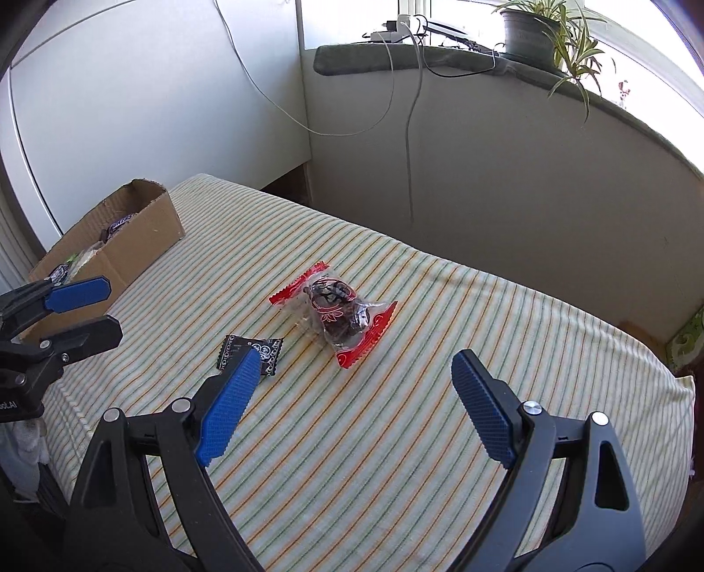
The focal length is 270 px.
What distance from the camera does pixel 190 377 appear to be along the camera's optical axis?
0.164m

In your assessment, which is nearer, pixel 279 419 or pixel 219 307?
pixel 279 419

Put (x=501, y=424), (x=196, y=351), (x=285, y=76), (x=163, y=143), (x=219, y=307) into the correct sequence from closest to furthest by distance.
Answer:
(x=501, y=424) → (x=196, y=351) → (x=219, y=307) → (x=163, y=143) → (x=285, y=76)

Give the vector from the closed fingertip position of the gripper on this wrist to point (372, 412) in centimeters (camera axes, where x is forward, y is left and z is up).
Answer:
(2.0, -1.1, -4.5)

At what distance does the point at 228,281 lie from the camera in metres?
0.226

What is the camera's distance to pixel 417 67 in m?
0.382

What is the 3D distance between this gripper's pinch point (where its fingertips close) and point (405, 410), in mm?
57

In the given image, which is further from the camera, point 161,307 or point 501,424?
point 161,307

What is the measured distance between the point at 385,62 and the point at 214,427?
0.590 meters

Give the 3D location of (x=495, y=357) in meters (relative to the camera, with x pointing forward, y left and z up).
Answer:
(0.164, -0.099, -0.055)

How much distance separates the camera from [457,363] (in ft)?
0.339

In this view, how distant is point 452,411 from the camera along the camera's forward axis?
14.4 cm

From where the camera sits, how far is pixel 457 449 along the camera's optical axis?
12.7cm

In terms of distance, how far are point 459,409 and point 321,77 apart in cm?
66.7

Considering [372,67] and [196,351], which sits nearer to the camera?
[196,351]

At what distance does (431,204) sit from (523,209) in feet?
0.669

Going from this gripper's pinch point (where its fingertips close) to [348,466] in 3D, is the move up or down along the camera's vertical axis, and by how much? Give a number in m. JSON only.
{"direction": "down", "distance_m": 0.071}

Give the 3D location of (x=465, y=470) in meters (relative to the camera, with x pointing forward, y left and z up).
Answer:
(0.117, -0.065, -0.111)

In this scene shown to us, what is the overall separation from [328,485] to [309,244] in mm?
201

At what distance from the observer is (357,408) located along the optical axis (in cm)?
15.1

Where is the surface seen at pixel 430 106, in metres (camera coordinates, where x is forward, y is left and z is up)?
(0.424, -0.148, 0.325)

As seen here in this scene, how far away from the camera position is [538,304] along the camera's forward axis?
18.8 cm

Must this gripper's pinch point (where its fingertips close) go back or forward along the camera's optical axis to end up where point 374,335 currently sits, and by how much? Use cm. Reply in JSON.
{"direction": "forward", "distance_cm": 3.1}

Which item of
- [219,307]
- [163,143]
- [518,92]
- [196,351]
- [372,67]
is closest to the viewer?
[196,351]

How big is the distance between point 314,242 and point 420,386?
16.1 centimetres

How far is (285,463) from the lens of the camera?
0.420 ft

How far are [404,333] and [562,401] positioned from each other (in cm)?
13.1
